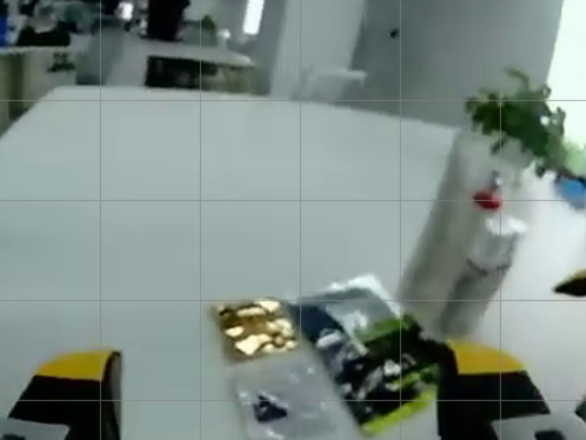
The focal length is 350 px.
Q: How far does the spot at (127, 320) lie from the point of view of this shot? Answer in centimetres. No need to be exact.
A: 26
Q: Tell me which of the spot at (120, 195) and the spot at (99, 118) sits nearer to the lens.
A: spot at (120, 195)
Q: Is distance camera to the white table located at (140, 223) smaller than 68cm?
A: yep
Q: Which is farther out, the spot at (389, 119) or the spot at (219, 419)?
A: spot at (389, 119)
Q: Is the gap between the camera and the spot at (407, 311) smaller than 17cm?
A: nope
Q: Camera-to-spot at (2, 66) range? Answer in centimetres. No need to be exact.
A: 160
